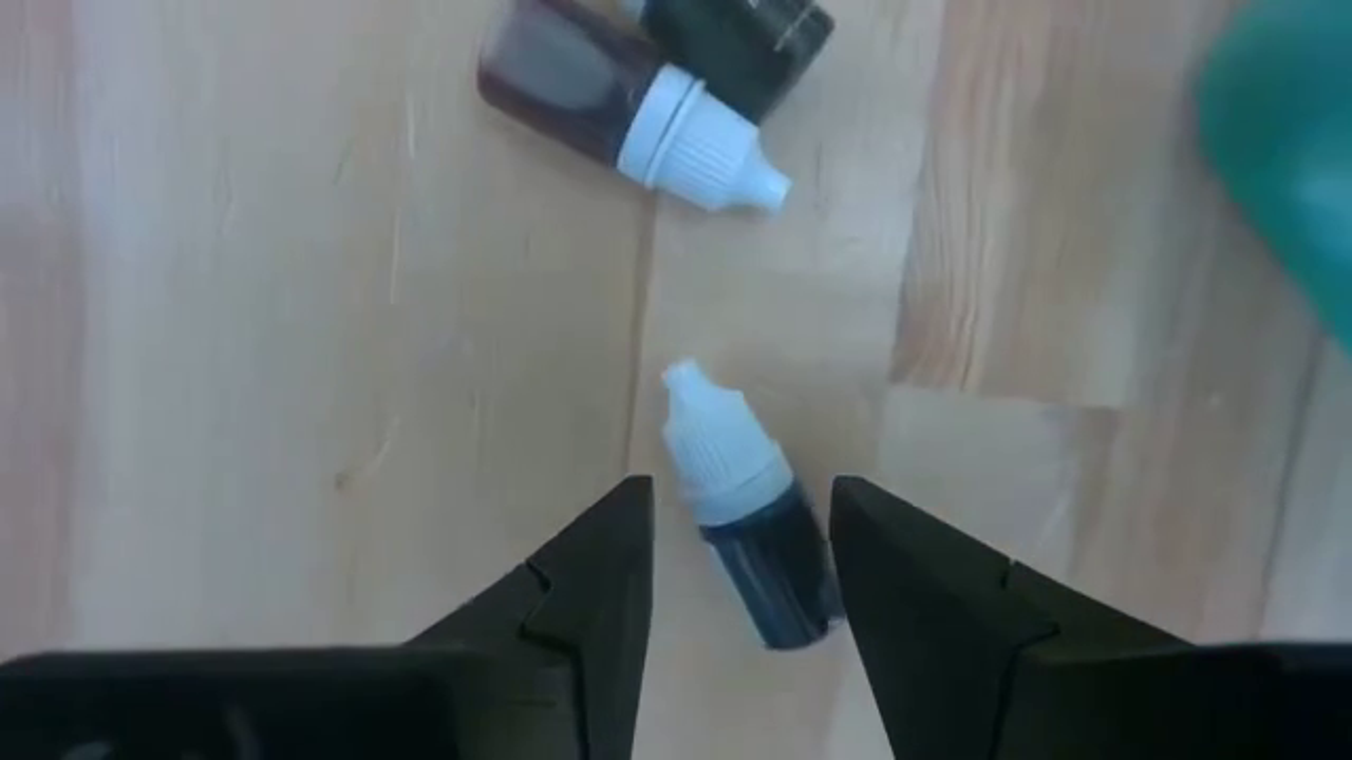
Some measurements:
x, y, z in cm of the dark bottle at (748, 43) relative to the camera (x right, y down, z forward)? 1.0, -4.9, 9.8
